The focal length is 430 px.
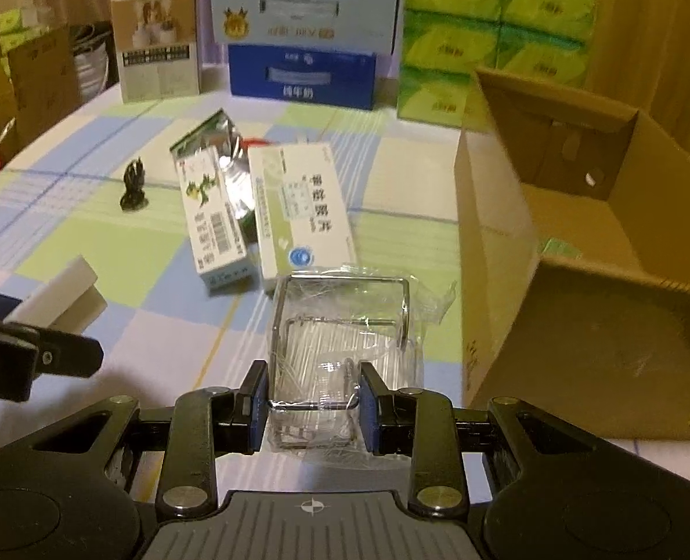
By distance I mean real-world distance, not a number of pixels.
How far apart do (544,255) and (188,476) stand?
157mm

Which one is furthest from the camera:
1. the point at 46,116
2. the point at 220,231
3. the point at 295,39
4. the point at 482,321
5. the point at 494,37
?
the point at 46,116

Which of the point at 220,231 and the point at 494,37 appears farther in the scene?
the point at 494,37

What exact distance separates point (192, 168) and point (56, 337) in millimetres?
242

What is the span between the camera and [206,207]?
1.087 feet

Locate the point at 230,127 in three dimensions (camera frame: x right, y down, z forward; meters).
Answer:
(-0.127, -0.171, 0.455)

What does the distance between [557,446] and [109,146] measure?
0.592m

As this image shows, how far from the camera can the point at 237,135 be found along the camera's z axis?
1.523ft

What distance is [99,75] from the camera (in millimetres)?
1350

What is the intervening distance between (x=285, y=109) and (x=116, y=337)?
0.444 metres

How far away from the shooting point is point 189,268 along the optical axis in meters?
0.344

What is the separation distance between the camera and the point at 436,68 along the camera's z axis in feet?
1.776

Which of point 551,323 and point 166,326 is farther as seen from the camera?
point 166,326

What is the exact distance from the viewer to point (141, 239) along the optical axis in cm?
36.7

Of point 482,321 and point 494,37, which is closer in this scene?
point 482,321

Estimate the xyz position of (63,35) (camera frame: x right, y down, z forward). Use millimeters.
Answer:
(-943, -836, 1078)

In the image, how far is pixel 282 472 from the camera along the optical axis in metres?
0.222

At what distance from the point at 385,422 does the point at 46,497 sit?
0.074m

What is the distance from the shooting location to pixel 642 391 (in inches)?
8.12

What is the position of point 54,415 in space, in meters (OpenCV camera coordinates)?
(-0.184, 0.089, 0.225)

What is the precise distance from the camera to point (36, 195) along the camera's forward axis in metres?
0.412

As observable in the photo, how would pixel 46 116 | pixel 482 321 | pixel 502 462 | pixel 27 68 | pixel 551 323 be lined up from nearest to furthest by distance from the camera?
1. pixel 502 462
2. pixel 551 323
3. pixel 482 321
4. pixel 27 68
5. pixel 46 116

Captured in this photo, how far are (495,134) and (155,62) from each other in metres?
0.564
